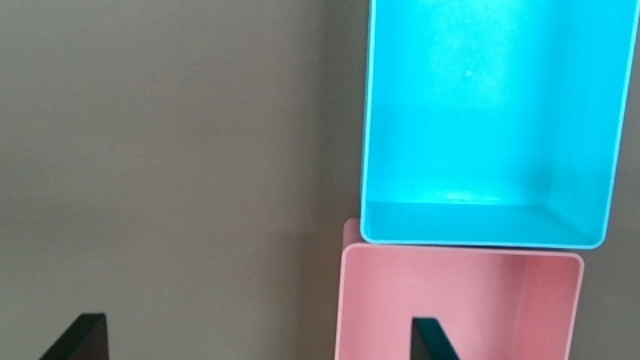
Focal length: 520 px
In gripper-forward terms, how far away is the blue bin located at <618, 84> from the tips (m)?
0.314

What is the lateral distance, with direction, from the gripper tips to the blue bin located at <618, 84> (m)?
right: 0.308

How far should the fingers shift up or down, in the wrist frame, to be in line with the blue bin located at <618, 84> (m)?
up: 0.075

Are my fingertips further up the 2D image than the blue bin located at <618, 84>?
no

